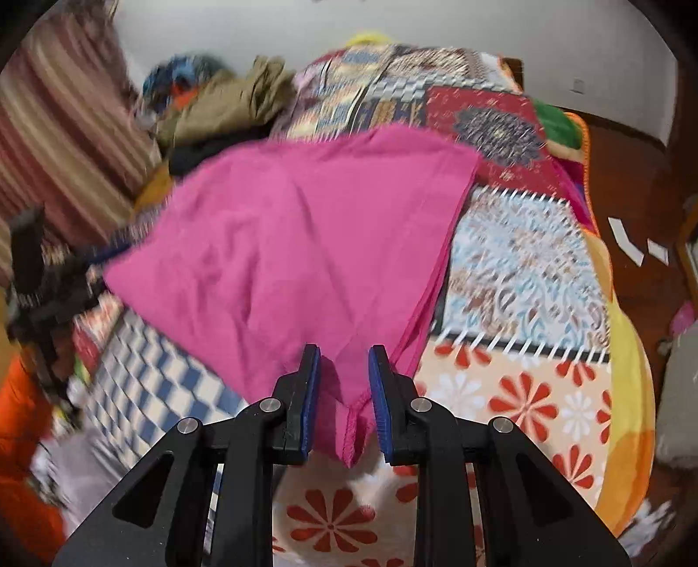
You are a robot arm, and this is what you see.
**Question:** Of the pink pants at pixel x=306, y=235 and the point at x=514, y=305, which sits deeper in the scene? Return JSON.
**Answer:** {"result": "pink pants at pixel x=306, y=235"}

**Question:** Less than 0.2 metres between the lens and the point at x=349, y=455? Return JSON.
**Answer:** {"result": true}

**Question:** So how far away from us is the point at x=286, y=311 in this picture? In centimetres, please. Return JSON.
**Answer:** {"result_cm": 14.2}

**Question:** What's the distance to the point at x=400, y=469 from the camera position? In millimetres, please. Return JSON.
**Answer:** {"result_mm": 99}

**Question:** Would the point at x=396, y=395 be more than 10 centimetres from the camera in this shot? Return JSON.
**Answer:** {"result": false}

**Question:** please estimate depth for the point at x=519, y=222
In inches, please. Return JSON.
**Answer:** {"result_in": 7.5}

